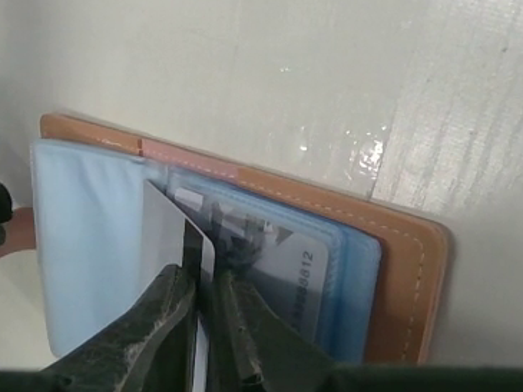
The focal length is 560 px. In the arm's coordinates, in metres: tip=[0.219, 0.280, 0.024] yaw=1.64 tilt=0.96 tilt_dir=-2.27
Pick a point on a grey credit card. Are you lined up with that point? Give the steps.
Grey credit card: at (166, 229)
Going straight down, the gripper lands at: (247, 267)
Offset right in the image: about -0.026 m
Offset up in the image: about 0.008 m
Image right, in the arm's axes = (cos(yaw), sin(yaw)) = (cos(1.64), sin(1.64)) = (-0.069, 0.998)
Image up, in the arm's axes = (-sin(yaw), cos(yaw)) = (-0.998, -0.069)
Move = offset right * image right + offset up * image up = -0.026 * (-0.069, 0.998) + 0.008 * (-0.998, -0.069) = (-0.006, -0.026) m
Goal = tip + move = (0.219, 0.280) + (-0.006, -0.026) = (0.213, 0.254) m
Distance to move = sqrt((-0.006)^2 + (-0.026)^2) = 0.027 m
Lined up (within 0.02 m)? 0.027 >= 0.02, so no
